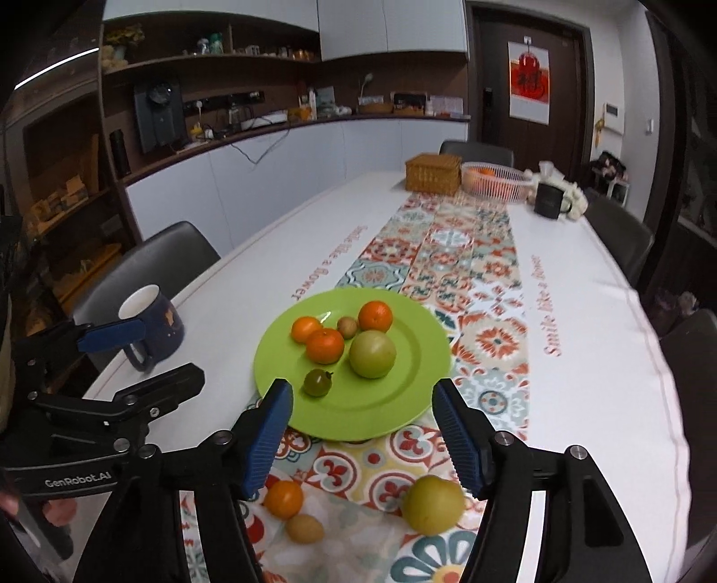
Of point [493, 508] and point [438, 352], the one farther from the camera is point [438, 352].
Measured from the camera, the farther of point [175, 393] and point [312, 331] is point [312, 331].
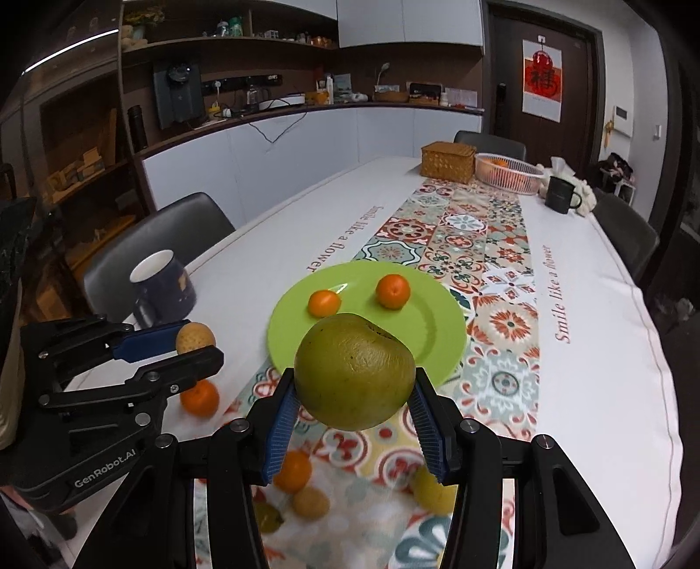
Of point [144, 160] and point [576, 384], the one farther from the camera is point [144, 160].
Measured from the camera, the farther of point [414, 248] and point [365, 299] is point [414, 248].
